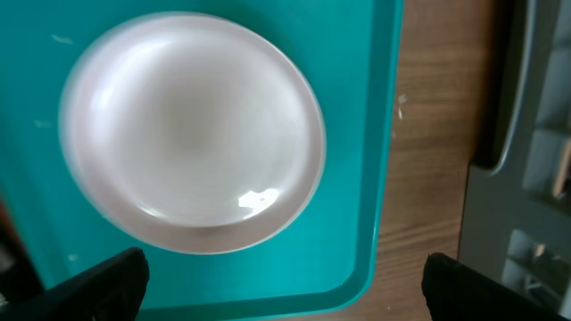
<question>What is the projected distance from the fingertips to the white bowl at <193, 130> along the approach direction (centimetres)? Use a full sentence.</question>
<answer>Only counting the approach direction, the white bowl at <193, 130> is forward of the fingertip plane by 14.0 centimetres.</answer>
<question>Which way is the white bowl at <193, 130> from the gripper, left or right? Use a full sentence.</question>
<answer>From the hand's current position, the white bowl at <193, 130> is to the left.</answer>
